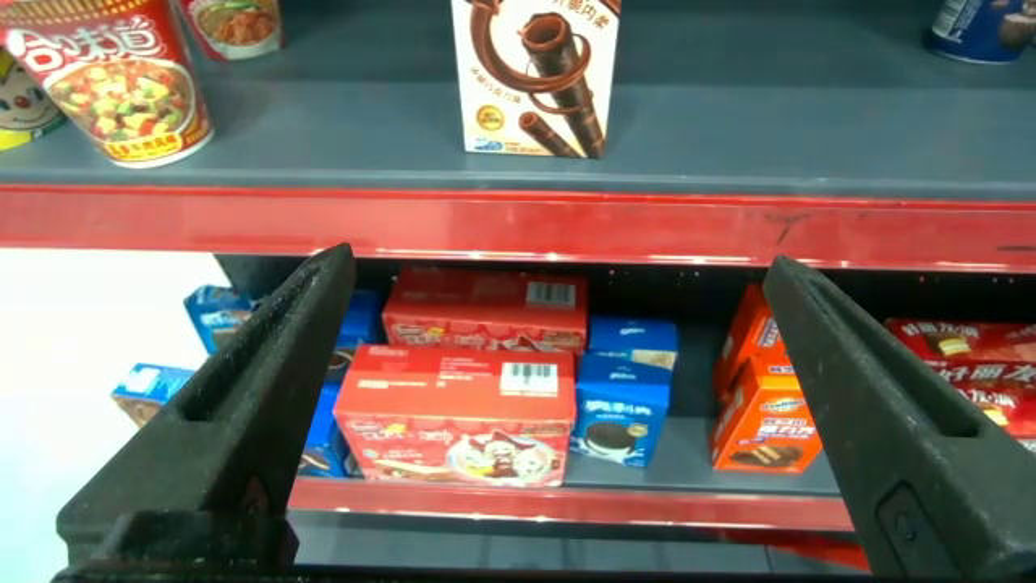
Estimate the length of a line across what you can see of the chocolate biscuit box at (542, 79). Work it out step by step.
Physical span ≈ 8.2 cm
Edges: (458, 79), (611, 79)
Span in the image = 611 − 458 = 153 px
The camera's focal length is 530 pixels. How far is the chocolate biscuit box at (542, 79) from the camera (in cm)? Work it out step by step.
Distance from the camera = focal length × physical span / span in the image = 530 × 8.2 / 153 = 28.4 cm
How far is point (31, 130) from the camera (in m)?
0.328
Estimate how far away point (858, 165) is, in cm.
31.2
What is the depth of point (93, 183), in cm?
30.3
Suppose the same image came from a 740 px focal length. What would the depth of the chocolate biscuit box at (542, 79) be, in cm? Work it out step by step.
Distance from the camera = focal length × physical span / span in the image = 740 × 8.2 / 153 = 39.7 cm
